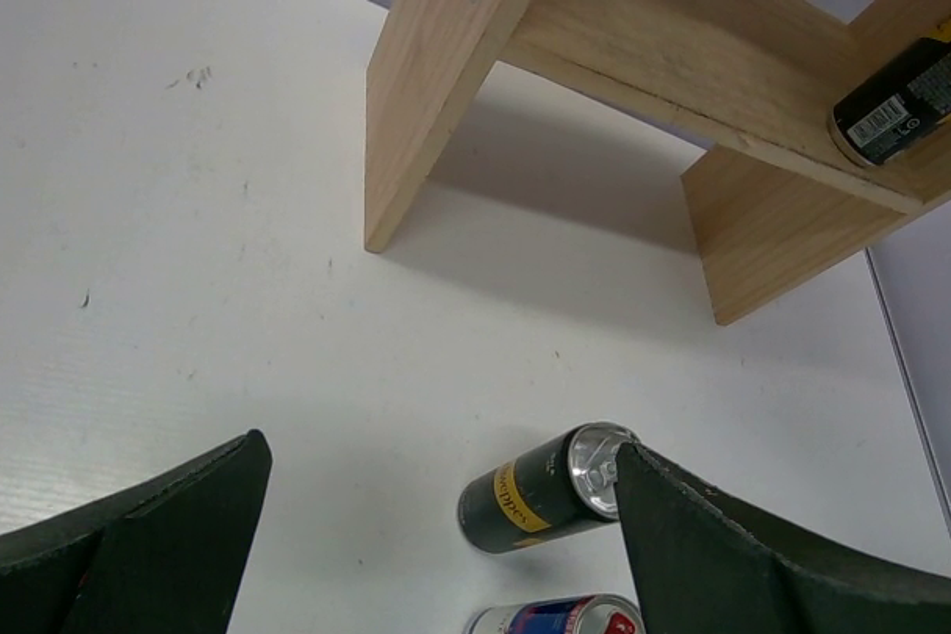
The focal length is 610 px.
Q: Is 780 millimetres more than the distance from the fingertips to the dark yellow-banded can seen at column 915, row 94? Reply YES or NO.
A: YES
